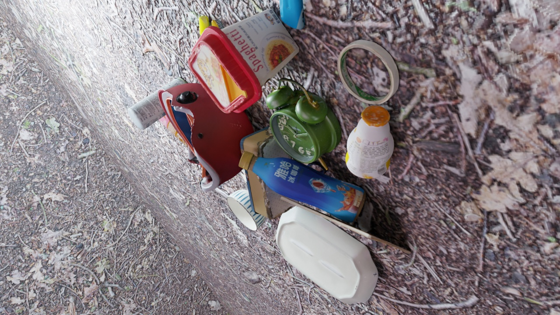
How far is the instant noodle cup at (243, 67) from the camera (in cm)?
58.2
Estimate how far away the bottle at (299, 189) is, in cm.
68.7
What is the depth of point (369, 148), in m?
0.517
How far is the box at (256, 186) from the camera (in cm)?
77.8
